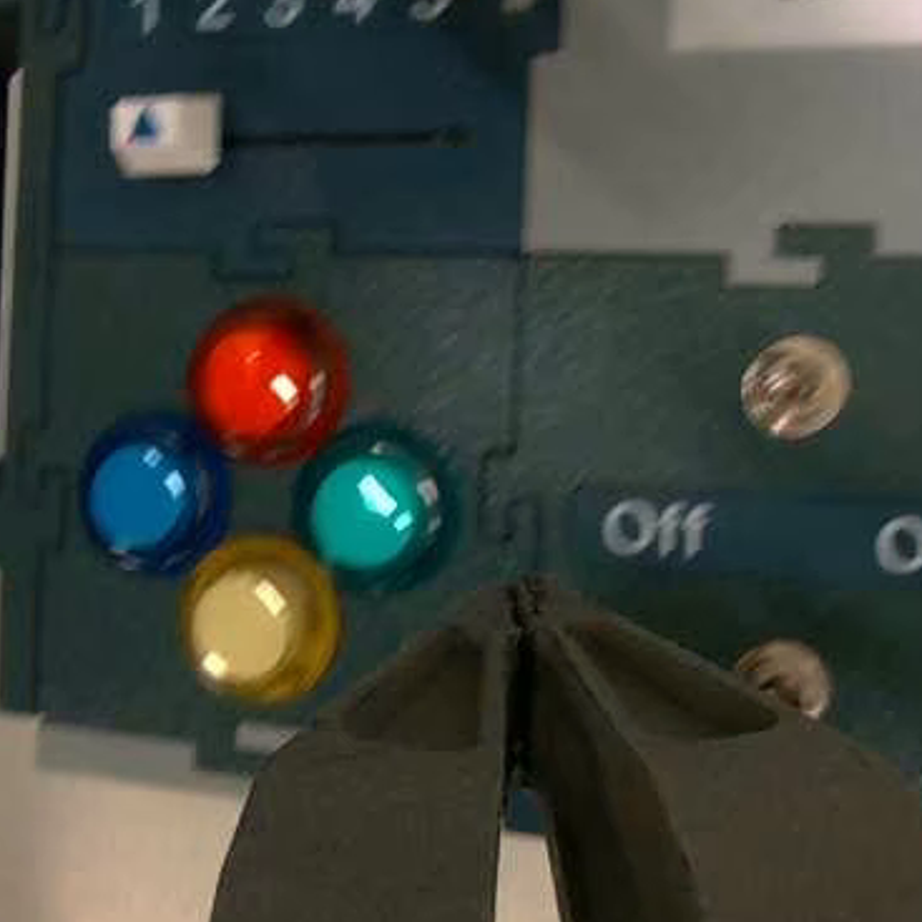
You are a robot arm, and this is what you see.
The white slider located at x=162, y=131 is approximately 0.8 in in width.
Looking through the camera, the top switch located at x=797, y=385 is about 7.4 in away.
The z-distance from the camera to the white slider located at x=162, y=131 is 8.0 in.
